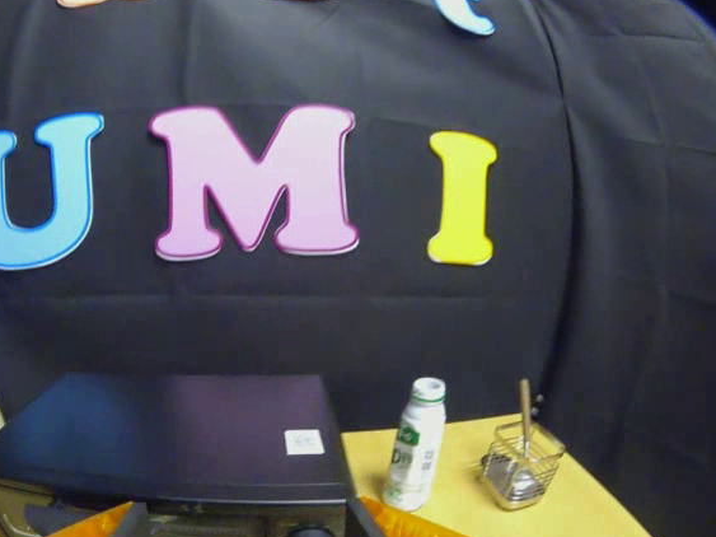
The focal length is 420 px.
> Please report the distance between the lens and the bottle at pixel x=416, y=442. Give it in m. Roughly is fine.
Somewhere near 0.44 meters.
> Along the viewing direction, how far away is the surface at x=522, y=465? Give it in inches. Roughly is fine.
Around 19 inches.
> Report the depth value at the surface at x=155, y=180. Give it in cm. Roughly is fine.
Maybe 67 centimeters.
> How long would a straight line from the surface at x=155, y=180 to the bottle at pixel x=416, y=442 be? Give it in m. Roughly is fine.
Around 0.64 meters, point to point.
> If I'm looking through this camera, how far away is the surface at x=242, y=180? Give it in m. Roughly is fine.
Estimated at 0.73 meters.
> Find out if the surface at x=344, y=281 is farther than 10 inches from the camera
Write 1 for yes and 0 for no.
1
